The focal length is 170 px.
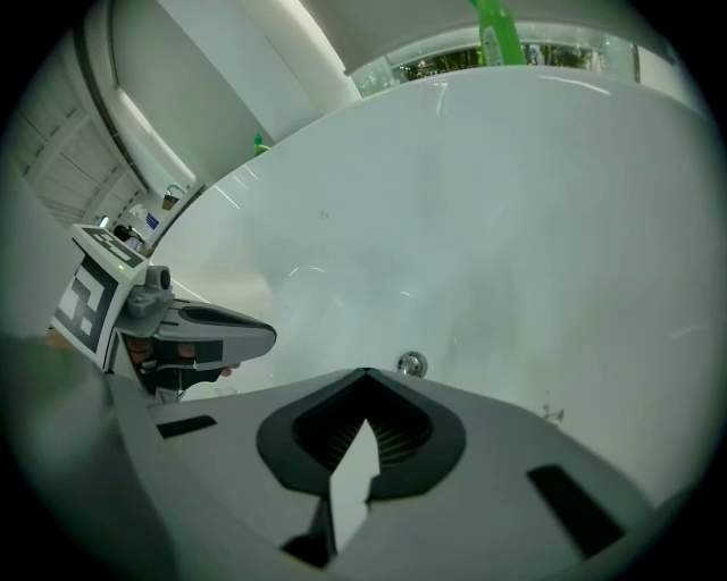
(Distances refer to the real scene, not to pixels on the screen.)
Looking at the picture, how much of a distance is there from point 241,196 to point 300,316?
0.532 meters

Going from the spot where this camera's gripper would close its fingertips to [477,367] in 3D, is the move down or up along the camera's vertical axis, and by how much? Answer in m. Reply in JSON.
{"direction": "down", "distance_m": 0.093}

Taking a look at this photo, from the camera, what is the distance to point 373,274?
0.440m

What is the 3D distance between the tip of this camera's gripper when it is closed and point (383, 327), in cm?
31.2

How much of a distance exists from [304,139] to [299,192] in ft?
0.514

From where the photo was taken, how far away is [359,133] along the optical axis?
217 mm

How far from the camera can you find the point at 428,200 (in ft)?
0.843

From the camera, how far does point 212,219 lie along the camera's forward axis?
60.7cm

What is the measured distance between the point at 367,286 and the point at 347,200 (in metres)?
0.220

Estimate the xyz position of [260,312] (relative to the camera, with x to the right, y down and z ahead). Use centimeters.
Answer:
(-48.3, 11.7, 71.8)

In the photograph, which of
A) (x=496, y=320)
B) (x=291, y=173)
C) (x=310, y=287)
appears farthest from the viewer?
(x=310, y=287)

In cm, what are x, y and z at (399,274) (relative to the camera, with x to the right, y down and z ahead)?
(7.8, -3.1, 39.3)

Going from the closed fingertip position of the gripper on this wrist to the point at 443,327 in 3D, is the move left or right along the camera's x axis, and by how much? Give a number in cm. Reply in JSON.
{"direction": "right", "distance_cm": 16.5}

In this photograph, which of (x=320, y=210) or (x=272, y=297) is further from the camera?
(x=272, y=297)

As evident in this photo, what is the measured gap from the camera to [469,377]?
0.269m

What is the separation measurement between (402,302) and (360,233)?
19.4cm

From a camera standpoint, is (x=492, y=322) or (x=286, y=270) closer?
(x=492, y=322)

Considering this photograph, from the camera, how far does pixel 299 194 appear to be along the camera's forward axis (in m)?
0.420

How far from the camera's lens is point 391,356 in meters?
0.377

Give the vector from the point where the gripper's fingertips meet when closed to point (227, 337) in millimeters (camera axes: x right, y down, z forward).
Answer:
(-101, -14, 4)

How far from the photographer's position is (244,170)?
45.7 centimetres

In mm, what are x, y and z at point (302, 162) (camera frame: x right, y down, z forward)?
(-143, -285, 329)

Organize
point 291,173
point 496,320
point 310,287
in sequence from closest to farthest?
point 496,320 → point 291,173 → point 310,287

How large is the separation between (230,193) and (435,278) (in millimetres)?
837

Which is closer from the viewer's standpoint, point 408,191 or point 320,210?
point 408,191

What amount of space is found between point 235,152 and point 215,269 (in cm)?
62.3

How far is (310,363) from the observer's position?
1.576 feet
